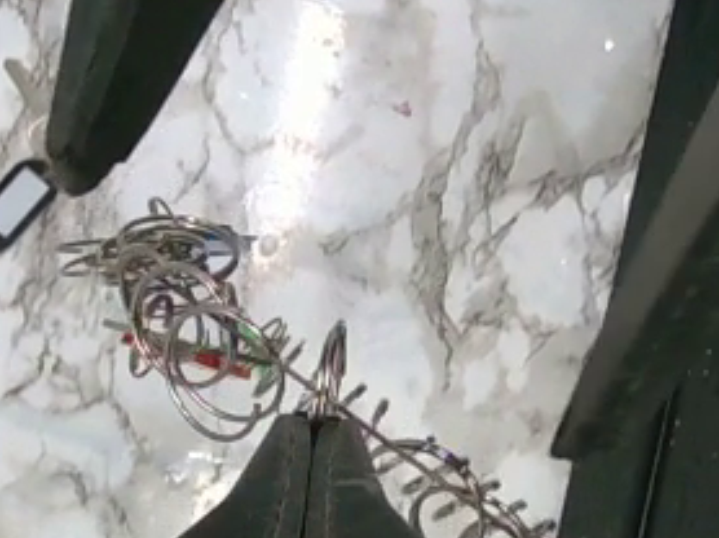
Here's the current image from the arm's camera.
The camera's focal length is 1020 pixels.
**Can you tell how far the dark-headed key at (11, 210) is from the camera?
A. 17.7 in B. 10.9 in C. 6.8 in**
A. 17.7 in

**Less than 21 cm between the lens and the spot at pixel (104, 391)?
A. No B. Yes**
A. No

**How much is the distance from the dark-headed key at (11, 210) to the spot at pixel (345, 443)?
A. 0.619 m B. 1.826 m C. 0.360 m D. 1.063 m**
C. 0.360 m

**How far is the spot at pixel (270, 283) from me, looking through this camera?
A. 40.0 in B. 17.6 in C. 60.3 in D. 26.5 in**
B. 17.6 in

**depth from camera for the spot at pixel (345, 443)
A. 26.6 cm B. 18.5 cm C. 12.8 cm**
C. 12.8 cm

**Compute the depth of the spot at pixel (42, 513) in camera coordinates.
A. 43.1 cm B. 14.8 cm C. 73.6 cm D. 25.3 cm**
A. 43.1 cm

